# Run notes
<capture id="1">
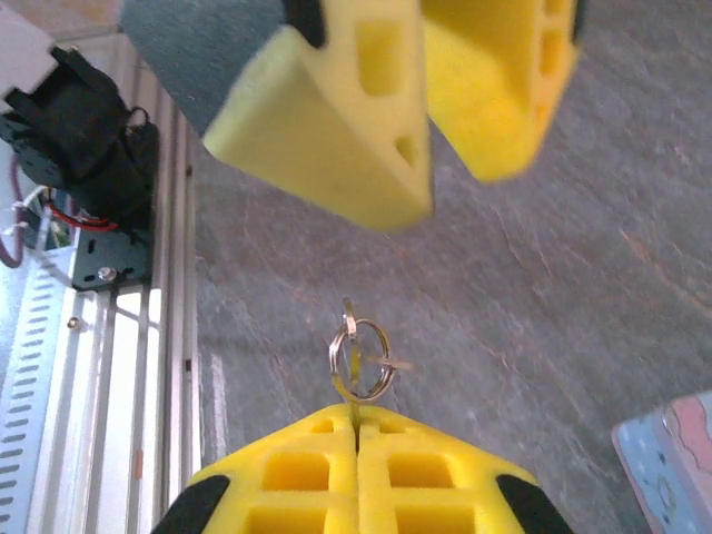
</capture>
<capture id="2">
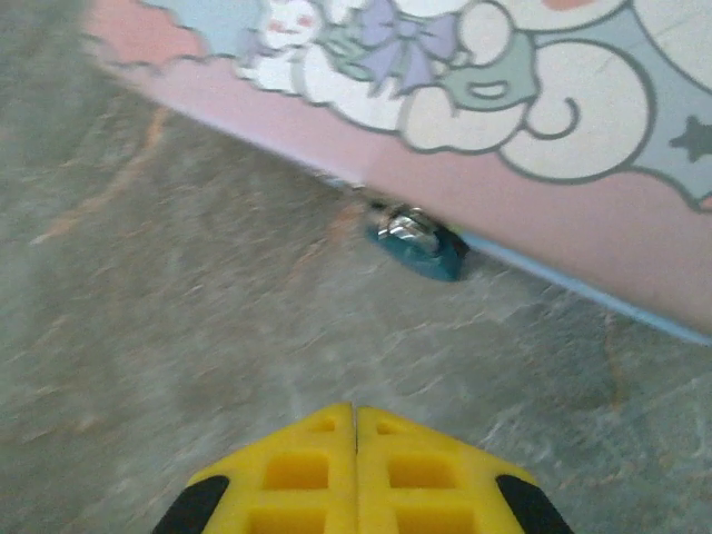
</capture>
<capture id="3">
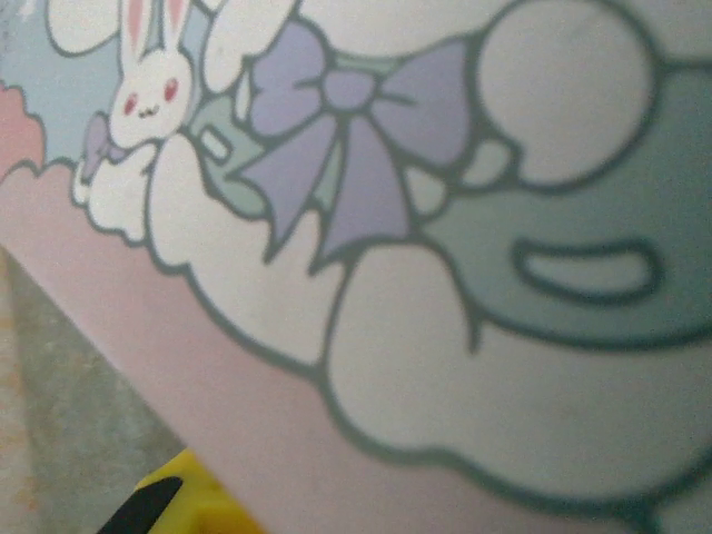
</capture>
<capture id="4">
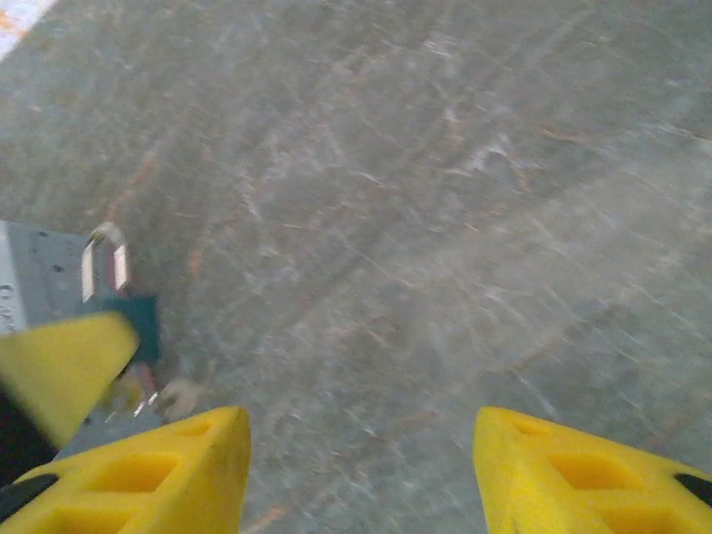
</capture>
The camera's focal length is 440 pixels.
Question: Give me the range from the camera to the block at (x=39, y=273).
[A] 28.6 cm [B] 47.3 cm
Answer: A

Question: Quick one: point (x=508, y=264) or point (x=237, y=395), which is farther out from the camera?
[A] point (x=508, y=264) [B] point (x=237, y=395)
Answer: B

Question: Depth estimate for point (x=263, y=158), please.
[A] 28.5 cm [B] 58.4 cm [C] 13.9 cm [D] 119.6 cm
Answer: A

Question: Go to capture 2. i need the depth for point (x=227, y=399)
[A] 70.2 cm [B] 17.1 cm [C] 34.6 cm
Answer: B

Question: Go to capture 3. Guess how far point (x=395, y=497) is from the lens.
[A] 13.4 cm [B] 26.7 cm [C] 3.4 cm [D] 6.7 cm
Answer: C

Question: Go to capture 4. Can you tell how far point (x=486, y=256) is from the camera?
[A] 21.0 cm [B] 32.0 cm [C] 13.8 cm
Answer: A

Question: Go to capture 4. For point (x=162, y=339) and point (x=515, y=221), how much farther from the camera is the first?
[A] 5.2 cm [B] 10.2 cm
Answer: B

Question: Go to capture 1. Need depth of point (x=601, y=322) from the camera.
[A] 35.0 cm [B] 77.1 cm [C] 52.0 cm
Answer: A

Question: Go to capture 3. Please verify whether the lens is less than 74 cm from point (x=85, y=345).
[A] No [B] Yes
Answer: B

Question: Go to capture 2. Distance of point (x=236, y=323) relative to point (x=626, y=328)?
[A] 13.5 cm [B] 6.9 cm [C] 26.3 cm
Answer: A

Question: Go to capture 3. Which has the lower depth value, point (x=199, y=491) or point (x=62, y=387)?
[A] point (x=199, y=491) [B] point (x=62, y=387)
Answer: A

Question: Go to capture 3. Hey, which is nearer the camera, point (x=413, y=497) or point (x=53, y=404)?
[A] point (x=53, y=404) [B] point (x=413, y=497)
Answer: B

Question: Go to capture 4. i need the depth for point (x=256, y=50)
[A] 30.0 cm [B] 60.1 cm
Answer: A

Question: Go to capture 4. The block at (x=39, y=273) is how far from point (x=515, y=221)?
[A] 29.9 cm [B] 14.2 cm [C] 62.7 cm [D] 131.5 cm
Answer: A

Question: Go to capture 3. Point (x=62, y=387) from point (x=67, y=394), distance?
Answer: 1.0 cm

